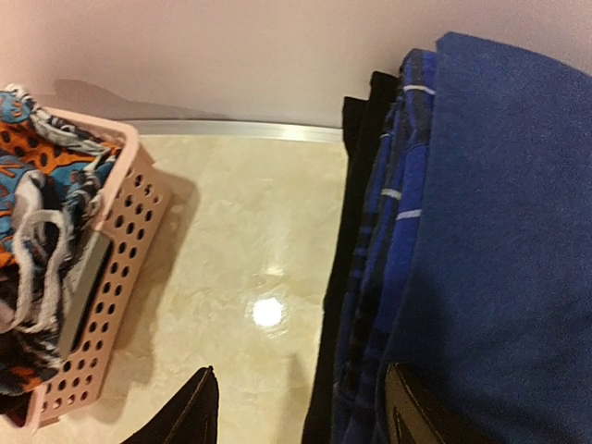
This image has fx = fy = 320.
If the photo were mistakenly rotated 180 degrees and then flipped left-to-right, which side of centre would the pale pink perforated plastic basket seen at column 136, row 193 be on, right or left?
left
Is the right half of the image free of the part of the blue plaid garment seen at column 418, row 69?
no
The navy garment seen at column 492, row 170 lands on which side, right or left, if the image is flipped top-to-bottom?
right
